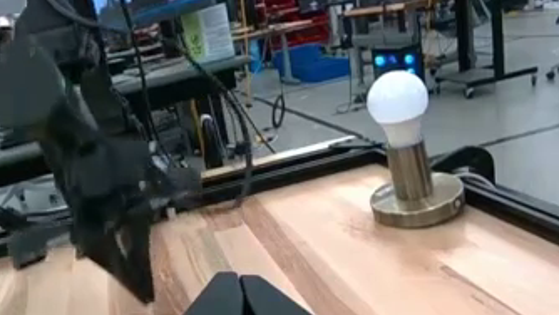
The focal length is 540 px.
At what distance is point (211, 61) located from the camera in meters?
1.25

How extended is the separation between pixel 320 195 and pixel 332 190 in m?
0.02

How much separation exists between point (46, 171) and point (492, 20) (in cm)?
437.6

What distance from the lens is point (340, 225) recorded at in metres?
0.63

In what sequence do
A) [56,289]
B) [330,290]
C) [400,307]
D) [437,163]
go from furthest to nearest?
[437,163] > [56,289] > [330,290] > [400,307]

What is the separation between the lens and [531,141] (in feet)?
11.31

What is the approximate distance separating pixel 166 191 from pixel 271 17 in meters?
4.81

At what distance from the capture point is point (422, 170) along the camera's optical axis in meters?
0.61

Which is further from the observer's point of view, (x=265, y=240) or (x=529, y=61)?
(x=529, y=61)

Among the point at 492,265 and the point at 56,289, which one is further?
the point at 56,289

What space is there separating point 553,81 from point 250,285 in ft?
16.66

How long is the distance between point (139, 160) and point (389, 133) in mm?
282

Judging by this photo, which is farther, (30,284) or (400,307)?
(30,284)

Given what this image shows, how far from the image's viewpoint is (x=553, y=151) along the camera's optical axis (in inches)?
127.51

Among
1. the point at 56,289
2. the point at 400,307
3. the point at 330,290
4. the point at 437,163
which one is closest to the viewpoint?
the point at 400,307

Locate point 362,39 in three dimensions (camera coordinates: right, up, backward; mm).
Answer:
(698, 1028, -5058)

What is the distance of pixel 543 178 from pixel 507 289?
8.784 feet

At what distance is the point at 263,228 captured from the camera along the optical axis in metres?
0.65

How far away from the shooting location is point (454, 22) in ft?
16.09

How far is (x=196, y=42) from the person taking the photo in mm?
1264

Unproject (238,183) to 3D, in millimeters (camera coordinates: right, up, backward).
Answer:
(-62, -38, -794)

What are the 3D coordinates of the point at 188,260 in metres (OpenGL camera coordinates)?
(-0.102, -0.115, -0.591)

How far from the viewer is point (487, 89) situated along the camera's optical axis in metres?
4.79
